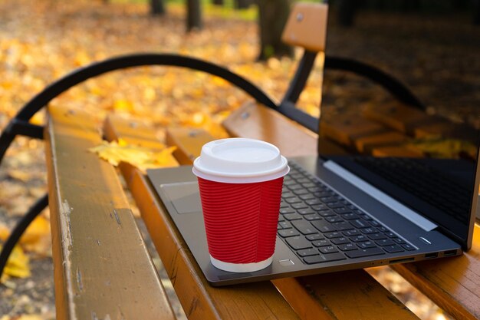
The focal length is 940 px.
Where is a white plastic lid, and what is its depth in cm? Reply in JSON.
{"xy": [240, 161], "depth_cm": 76.4}
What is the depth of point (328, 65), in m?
1.222
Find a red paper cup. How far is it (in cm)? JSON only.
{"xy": [241, 201], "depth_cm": 77.9}
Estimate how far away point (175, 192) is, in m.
1.028
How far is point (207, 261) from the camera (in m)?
0.849
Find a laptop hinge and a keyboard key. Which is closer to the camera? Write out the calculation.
Laptop hinge: at (380, 196), depth: about 102.9 cm
Keyboard key: at (324, 258), depth: about 85.1 cm
Comparison: 85.1 < 102.9
Answer: keyboard key
